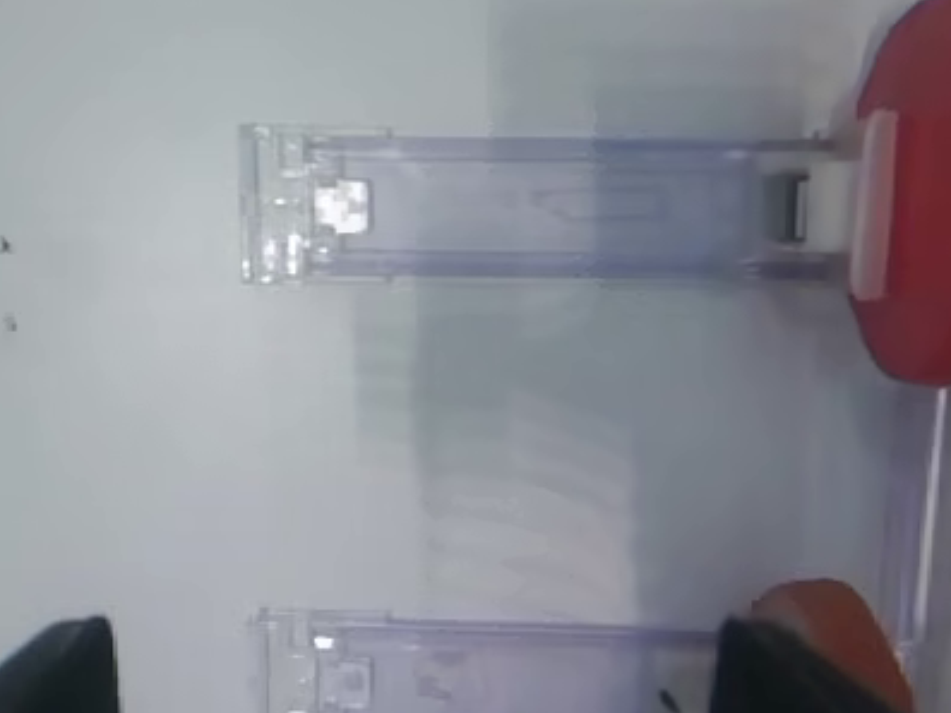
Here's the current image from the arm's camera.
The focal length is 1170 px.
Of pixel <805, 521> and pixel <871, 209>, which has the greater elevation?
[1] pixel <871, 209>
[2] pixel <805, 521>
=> 1
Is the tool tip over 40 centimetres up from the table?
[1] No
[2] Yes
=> 1
